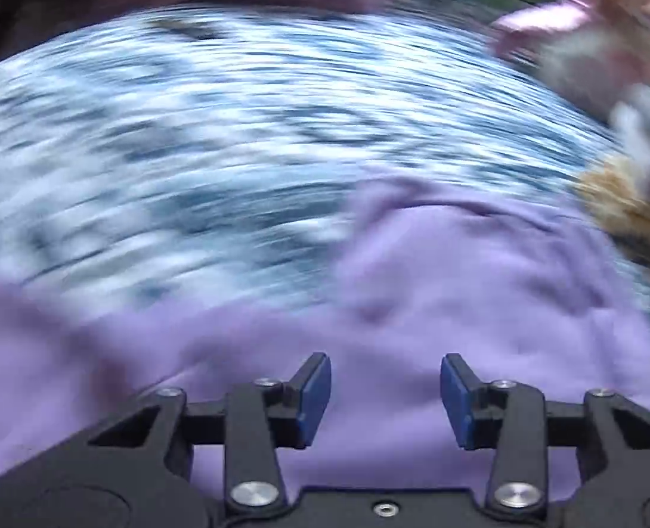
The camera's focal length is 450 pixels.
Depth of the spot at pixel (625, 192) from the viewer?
408 millimetres
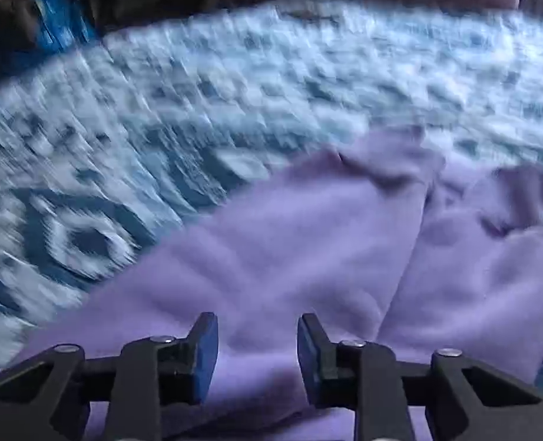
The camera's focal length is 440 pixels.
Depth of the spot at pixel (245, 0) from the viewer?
1532 millimetres
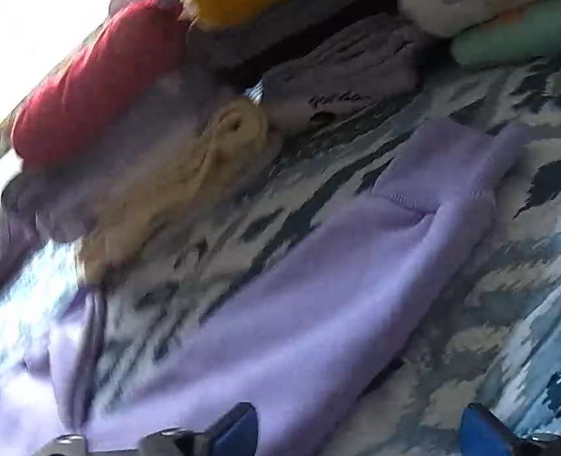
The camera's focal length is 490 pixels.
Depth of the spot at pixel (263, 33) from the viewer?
400 millimetres
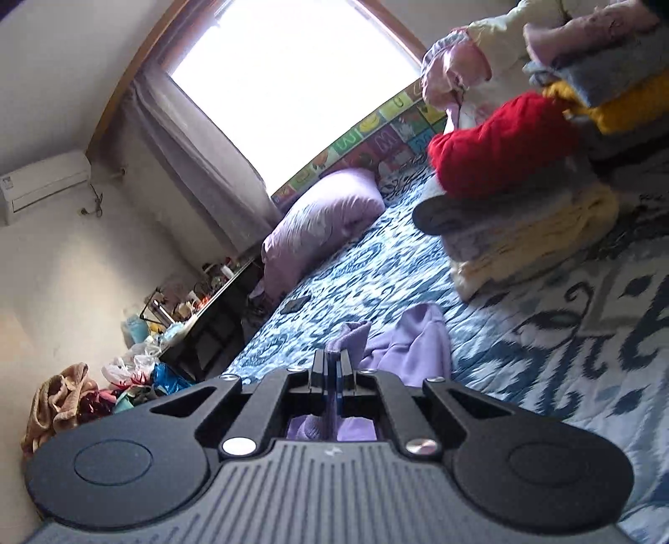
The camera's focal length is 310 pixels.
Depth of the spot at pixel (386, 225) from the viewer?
1131 millimetres
